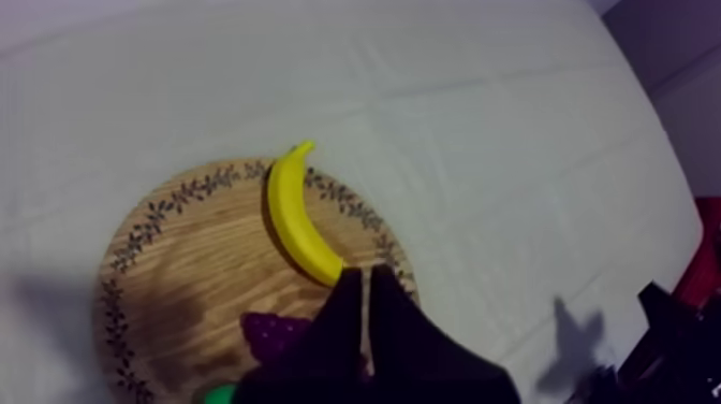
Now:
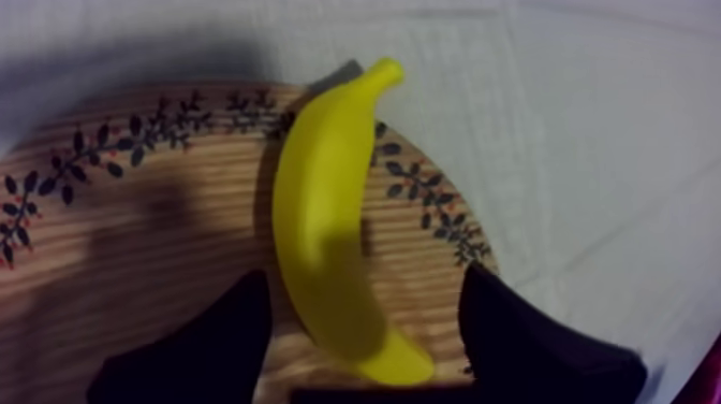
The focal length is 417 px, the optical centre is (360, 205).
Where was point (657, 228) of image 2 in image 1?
[536, 213]
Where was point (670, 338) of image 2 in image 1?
[587, 291]
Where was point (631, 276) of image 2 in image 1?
[519, 245]
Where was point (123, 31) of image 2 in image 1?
[198, 151]
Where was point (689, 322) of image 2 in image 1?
[608, 280]
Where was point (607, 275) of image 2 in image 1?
[494, 245]
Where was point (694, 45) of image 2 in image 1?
[556, 85]
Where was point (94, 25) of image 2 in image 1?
[184, 149]
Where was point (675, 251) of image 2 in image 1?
[564, 227]
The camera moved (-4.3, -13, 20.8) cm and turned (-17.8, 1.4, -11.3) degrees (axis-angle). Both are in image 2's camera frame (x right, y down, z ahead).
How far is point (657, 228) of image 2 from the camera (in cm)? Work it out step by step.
Same point in image 1: (536, 213)
Lens distortion: too large to triangulate
Depth ≈ 32.0 cm
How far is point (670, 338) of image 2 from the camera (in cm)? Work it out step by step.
Same point in image 1: (587, 291)
Lens distortion: too large to triangulate
Depth ≈ 34.7 cm
